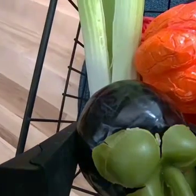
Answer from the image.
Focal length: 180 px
<question>Is the celery at pixel (111, 37) less than 30 centimeters away from where the picture was taken? Write 1 for yes and 0 for no.</question>
<answer>1</answer>
<question>The dark round fruit at pixel (124, 117) — depth in centimetres?</question>
<answer>7.5 centimeters</answer>
<question>For the point at (171, 76) and the point at (66, 147), which is farther from the camera?</question>
<answer>the point at (171, 76)</answer>
<question>I want to know how far the point at (109, 36) is from the camera. In centimetres, please.</question>
<answer>14.4 centimeters</answer>
<question>For this image, determine the depth of the point at (136, 136). In centimetres, please.</question>
<answer>6.6 centimeters</answer>
